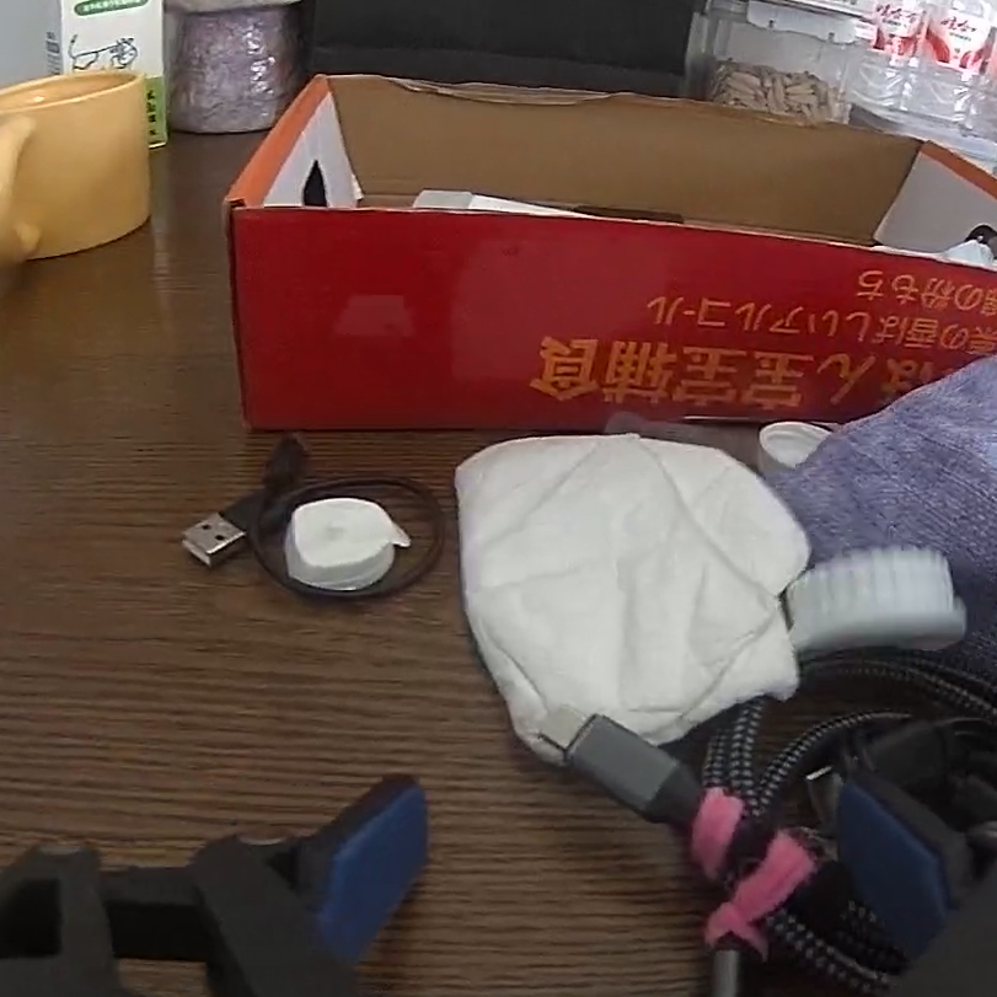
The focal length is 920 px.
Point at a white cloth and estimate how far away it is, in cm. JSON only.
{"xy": [627, 573], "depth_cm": 20.5}
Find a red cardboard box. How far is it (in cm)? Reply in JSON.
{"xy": [716, 279], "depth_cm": 25.2}
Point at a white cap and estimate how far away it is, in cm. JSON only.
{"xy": [341, 546], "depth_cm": 21.1}
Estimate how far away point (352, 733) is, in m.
0.181
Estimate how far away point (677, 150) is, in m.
0.442
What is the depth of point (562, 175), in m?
0.440
